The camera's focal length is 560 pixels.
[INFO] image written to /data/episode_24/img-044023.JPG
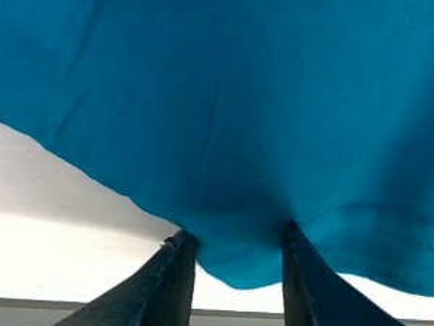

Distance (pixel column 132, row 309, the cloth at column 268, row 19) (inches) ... 2.0
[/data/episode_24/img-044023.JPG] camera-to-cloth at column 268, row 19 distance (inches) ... 3.3
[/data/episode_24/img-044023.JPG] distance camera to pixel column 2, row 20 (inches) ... 3.4
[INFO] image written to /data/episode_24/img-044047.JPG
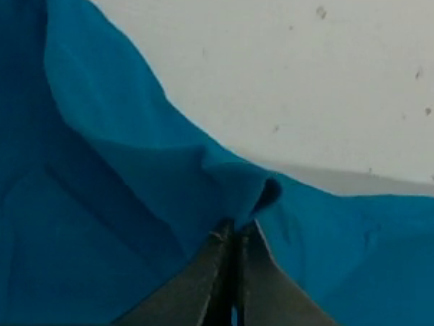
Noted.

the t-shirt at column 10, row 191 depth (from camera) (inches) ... 10.3
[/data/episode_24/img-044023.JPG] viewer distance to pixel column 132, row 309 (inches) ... 3.5
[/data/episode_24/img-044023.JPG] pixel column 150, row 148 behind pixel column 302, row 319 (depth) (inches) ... 0.8
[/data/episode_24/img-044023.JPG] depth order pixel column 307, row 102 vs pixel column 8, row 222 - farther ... pixel column 8, row 222
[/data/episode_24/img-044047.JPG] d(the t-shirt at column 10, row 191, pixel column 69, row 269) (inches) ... 1.8
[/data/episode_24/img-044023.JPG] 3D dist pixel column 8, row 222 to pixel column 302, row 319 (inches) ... 3.1
